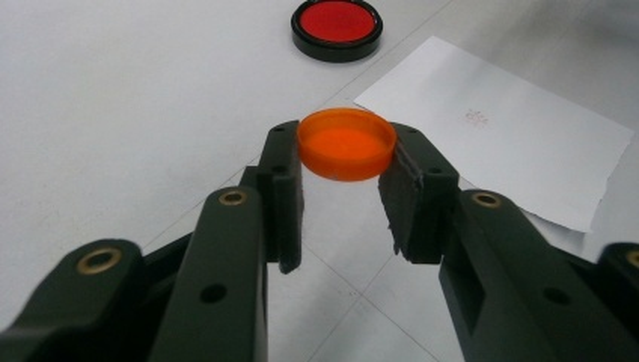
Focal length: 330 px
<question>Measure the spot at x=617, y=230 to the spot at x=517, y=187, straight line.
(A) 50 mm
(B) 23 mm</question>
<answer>(A)</answer>
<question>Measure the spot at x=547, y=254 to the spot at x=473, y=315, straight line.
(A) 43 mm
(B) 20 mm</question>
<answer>(B)</answer>
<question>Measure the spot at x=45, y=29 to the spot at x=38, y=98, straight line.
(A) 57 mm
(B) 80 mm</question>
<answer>(B)</answer>
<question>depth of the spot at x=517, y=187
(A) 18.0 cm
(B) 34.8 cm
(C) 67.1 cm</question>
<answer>(A)</answer>
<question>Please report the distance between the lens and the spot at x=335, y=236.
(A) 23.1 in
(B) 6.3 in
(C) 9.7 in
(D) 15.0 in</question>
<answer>(B)</answer>
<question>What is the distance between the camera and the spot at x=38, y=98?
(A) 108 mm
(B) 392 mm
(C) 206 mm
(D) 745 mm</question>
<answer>(C)</answer>
